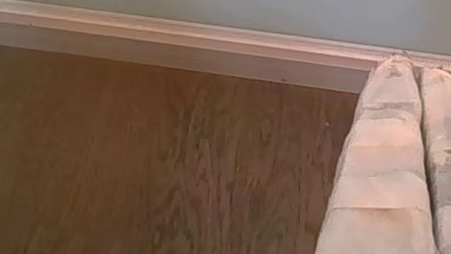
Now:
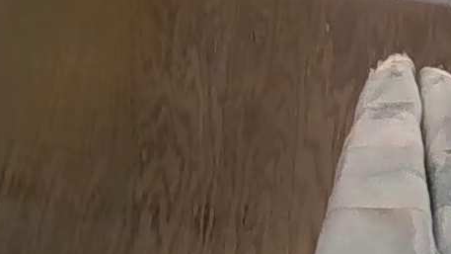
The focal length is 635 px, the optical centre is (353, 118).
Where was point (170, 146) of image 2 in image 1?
[180, 230]
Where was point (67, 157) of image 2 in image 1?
[84, 240]
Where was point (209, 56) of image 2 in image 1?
[219, 149]
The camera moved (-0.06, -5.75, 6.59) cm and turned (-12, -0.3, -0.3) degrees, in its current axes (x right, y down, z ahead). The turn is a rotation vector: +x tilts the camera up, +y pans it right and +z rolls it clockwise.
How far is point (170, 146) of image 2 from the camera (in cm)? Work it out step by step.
In image 1: (180, 230)
Lens distortion: small
Corrected for the turn = (180, 230) rotated by (12, 0.3, 0.3) degrees = (186, 95)
Disparity in y = 95 − 146 = -51 px
Pixels from centre = 95 − 118 = -23 px
Depth = (focal length × move down − pixels from centre × move ahead) ÷ disparity = (635 × (-5.75) − (-23) × 6.59) ÷ (-51) = (-3651.25 − (-151.57)) ÷ (-51) = -3499.68 ÷ (-51) = 68.6 cm
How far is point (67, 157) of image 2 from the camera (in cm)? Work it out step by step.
In image 1: (84, 240)
Lens distortion: small
Corrected for the turn = (84, 240) rotated by (12, 0.3, 0.3) degrees = (92, 104)
Disparity in y = 104 − 157 = -53 px
Pixels from centre = 104 − 118 = -14 px
Depth = (focal length × move down − pixels from centre × move ahead) ÷ disparity = (635 × (-5.75) − (-14) × 6.59) ÷ (-53) = (-3651.25 − (-92.26)) ÷ (-53) = -3558.99 ÷ (-53) = 67.2 cm
